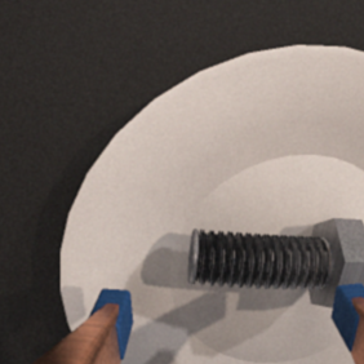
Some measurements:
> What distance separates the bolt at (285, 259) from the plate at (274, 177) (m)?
0.031 m
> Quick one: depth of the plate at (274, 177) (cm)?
13.4 cm
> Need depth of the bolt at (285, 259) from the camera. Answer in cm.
11.9 cm
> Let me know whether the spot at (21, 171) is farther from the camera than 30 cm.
no
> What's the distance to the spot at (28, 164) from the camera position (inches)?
5.4 in
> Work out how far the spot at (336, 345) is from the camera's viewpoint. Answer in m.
0.159 m
